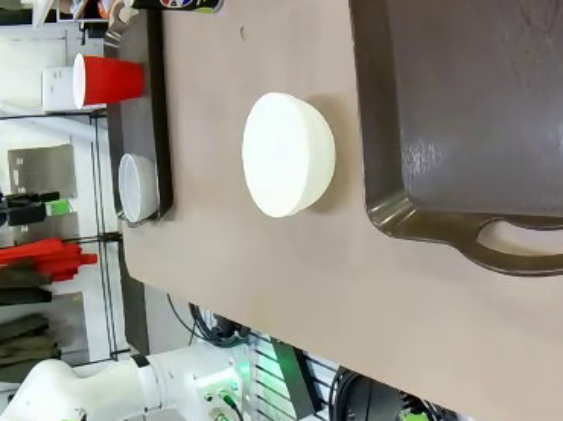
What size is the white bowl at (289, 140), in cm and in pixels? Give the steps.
True size ≈ 10.4 cm
Edge pixels: (289, 94), (289, 215)
Apparent size = 215 - 94 = 121 px
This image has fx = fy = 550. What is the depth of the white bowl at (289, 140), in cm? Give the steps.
Depth = focal length * true size / apparent size = 550 * 10.4 / 121 = 47.3 cm
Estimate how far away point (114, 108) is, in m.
1.088
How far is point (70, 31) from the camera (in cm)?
381.3
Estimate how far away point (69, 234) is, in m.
4.248
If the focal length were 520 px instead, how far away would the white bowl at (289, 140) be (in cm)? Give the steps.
Depth = focal length * true size / apparent size = 520 * 10.4 / 121 = 44.7 cm
